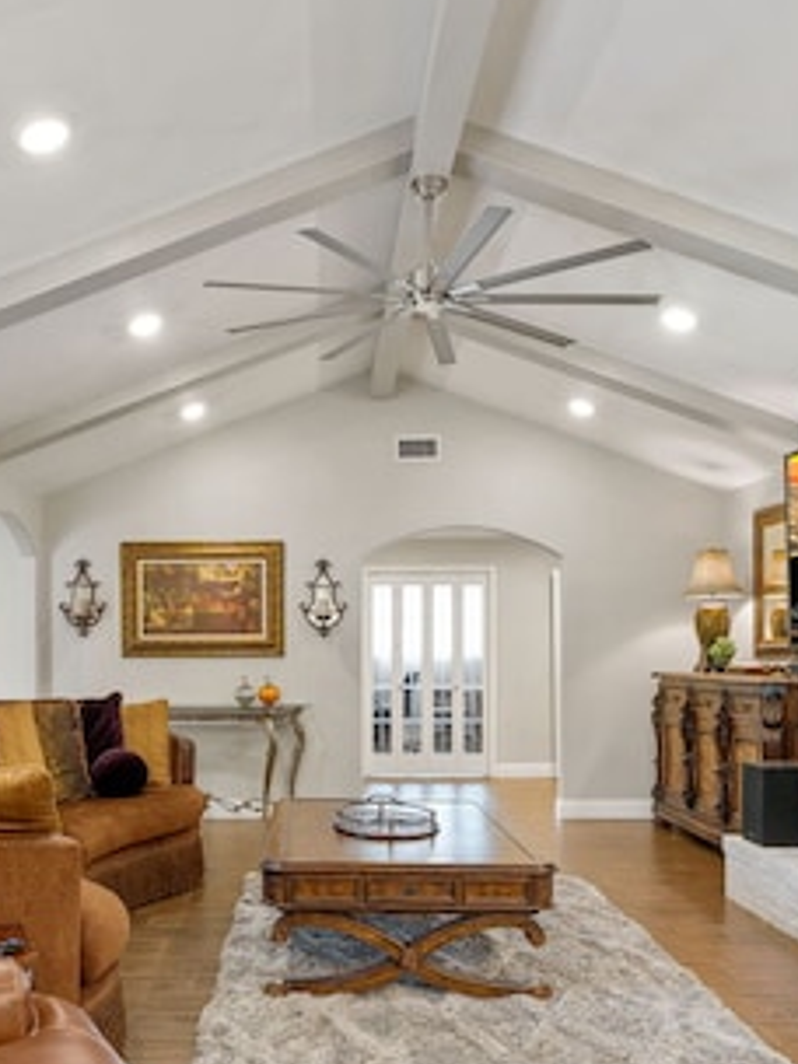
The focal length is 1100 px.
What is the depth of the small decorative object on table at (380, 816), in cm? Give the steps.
Opposite edges: (333, 818), (438, 823)
Actual span ≈ 38.9 cm
Apparent span = √((438 − 333)² + (823 − 818)²) = 105 px
Depth = focal length × actual span ÷ apparent span = 1100 × 38.9 ÷ 105 = 407.5 cm
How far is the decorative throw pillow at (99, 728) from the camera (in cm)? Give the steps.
Opposite edges: (80, 700), (90, 765)
Actual span ≈ 32.9 cm
Apparent span = √((90 − 80)² + (765 − 700)²) = 66 px
Depth = focal length × actual span ÷ apparent span = 1100 × 32.9 ÷ 66 = 548.3 cm
